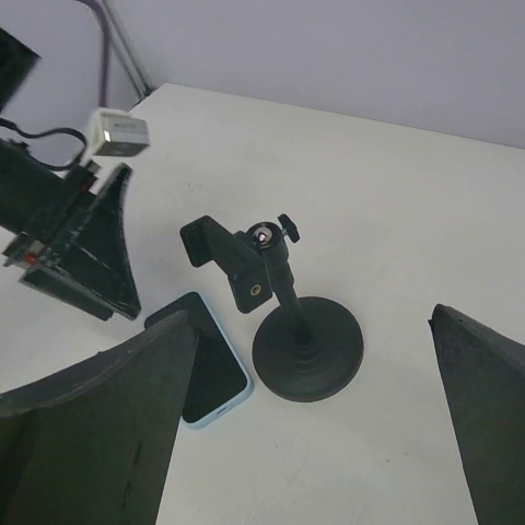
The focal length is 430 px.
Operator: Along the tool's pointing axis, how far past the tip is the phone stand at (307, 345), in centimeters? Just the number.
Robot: 12
